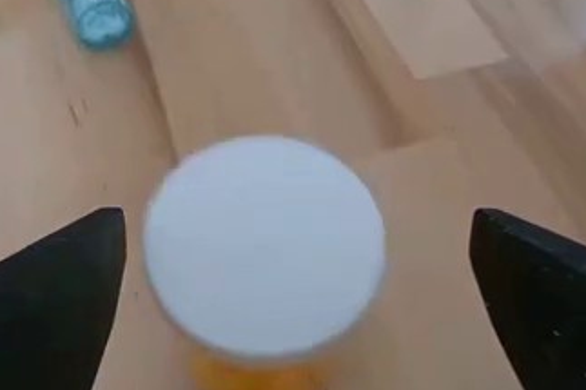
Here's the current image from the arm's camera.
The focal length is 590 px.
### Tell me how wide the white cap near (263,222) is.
42 millimeters

